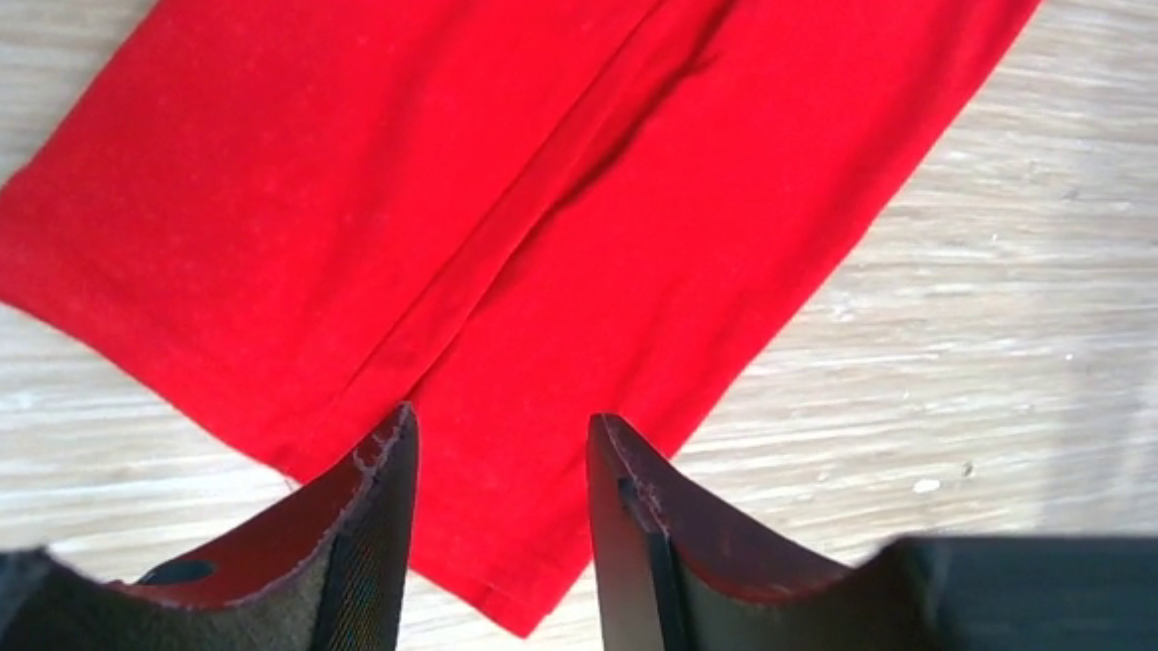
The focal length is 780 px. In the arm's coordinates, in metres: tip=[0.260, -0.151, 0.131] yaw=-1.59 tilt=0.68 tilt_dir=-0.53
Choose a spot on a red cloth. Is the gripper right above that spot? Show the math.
Red cloth: at (497, 133)
Going straight down, the gripper lands at: (375, 281)
Offset right in the picture ≈ 0.042 m
Offset up in the picture ≈ 0.046 m
Picture right, in the arm's axes = (cos(yaw), sin(yaw)) = (cos(-1.59), sin(-1.59)) = (-0.019, -1.000)
Picture up, in the arm's axes = (-sin(yaw), cos(yaw)) = (1.000, -0.019)
Move = offset right × picture right + offset up × picture up = 0.042 × (-0.019, -1.000) + 0.046 × (1.000, -0.019) = (0.045, -0.043) m
New position = tip + move = (0.260, -0.151) + (0.045, -0.043) = (0.305, -0.194) m
Length of the move = √(0.045² + (-0.043)²) = 0.062 m
Lined up (within 0.02 m)? 0.062 ≥ 0.02, so no
